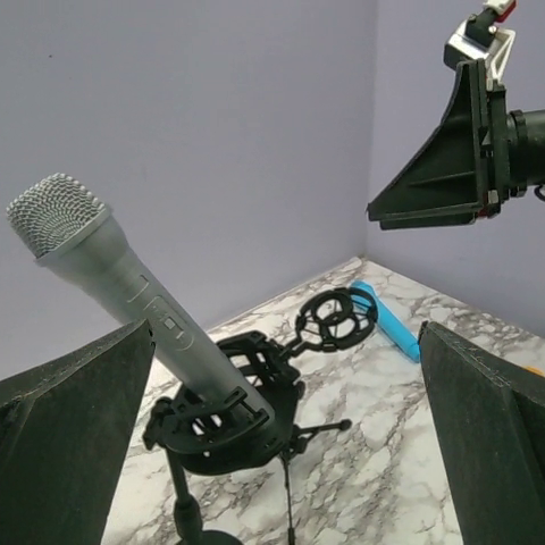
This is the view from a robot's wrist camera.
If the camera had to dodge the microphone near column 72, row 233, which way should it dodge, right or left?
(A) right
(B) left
A
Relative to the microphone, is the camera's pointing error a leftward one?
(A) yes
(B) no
B
